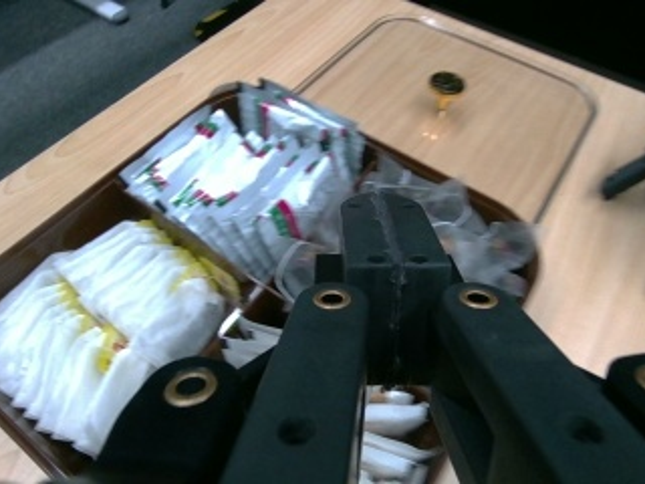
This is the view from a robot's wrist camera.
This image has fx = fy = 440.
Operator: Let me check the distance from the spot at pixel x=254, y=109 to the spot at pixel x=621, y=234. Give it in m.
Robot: 0.297 m
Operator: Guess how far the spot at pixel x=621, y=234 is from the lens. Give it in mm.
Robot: It's about 330 mm away.
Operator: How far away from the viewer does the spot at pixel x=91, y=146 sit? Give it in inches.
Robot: 15.1 in or so.
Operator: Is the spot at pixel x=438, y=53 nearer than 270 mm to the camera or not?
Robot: Nope
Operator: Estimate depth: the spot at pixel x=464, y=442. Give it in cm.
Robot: The camera is 7.3 cm from the spot at pixel x=464, y=442.
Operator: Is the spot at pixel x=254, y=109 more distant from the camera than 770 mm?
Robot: Nope
